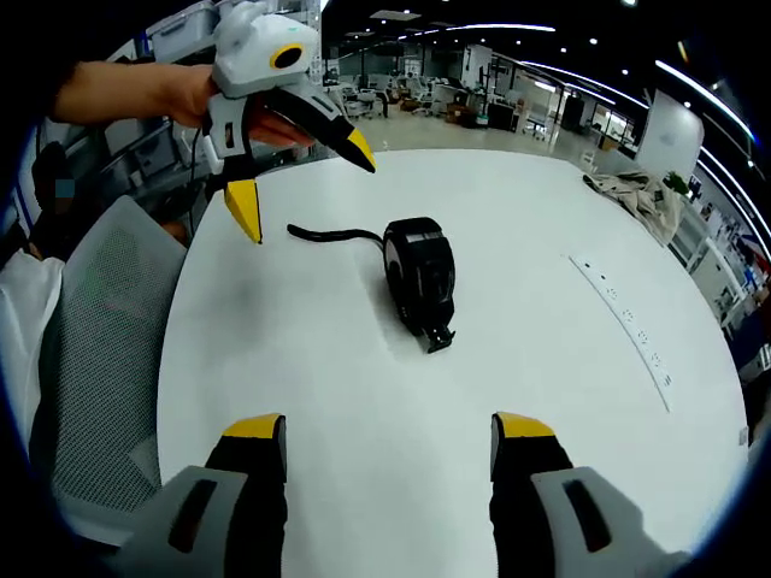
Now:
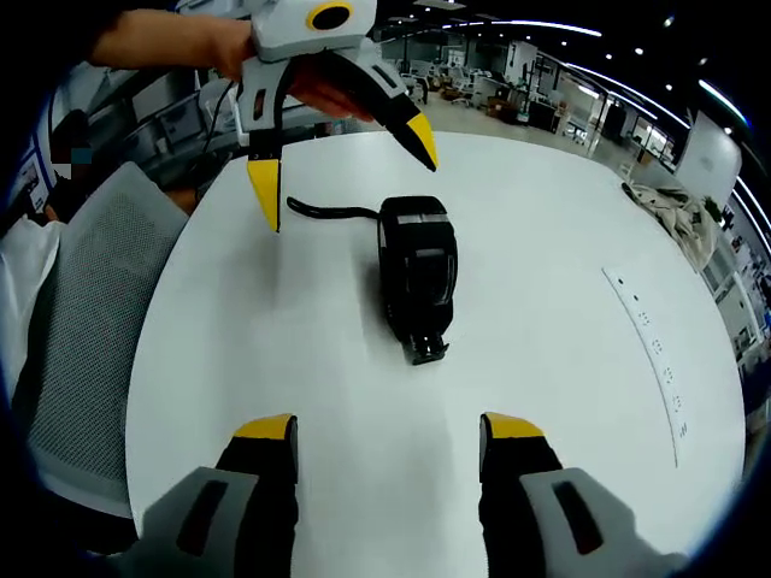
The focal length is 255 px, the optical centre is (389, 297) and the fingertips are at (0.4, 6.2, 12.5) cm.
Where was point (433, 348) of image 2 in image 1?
[442, 337]
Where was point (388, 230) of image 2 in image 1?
[399, 248]
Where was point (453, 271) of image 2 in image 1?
[452, 274]
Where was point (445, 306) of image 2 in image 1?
[447, 302]
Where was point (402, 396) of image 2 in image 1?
[421, 383]
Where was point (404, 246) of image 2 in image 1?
[414, 259]
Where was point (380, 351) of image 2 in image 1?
[398, 346]
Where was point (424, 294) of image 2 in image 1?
[432, 295]
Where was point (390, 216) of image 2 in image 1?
[400, 236]
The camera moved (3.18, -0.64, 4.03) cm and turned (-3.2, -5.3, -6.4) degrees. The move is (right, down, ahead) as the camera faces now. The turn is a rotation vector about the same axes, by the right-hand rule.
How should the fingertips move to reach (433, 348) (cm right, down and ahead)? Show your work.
Match in image 1: (442, 337)
Lens distortion: small
Without the rotation = (442, 337) rotated by (3.2, 5.3, 6.4) degrees = (462, 330)
Disparity in x = 462 − 433 = 29 px
Pixels from centre = 462 − 389 = 73 px
Depth = (focal length × move right − pixels from centre × move ahead) ÷ disparity = (255 × 3.18 − 73 × 4.03) ÷ 29 = (810.9 − 294.19) ÷ 29 = 516.71 ÷ 29 = 17.8 cm
Right of the camera = (x − centre x) × depth ÷ focal length = (433 − 389) × 17.8 ÷ 255 = 3.1 cm
Down from the camera = (y − centre y) × depth ÷ focal length = (348 − 297) × 17.8 ÷ 255 = 3.6 cm
Offset = (right, down, depth) − fingertips = (3.1, 3.6, 17.8) − (0.4, 6.2, 12.5) = (2.7, -2.6, 5.3) cm
Between the fingers? no
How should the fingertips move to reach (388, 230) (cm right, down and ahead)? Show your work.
Match in image 1: (399, 248)
Lens distortion: small
Without the rotation = (399, 248) rotated by (3.2, 5.3, 6.4) degrees = (429, 235)
Disparity in x = 429 − 388 = 41 px
Pixels from centre = 429 − 389 = 40 px
Depth = (focal length × move right − pixels from centre × move ahead) ÷ disparity = (255 × 3.18 − 40 × 4.03) ÷ 41 = (810.9 − 161.2) ÷ 41 = 649.7 ÷ 41 = 15.8 cm
Right of the camera = (x − centre x) × depth ÷ focal length = (388 − 389) × 15.8 ÷ 255 = -0.1 cm
Down from the camera = (y − centre y) × depth ÷ focal length = (230 − 297) × 15.8 ÷ 255 = -4.2 cm
Offset = (right, down, depth) − fingertips = (-0.1, -4.2, 15.8) − (0.4, 6.2, 12.5) = (-0.5, -10.4, 3.3) cm
Between the fingers? no
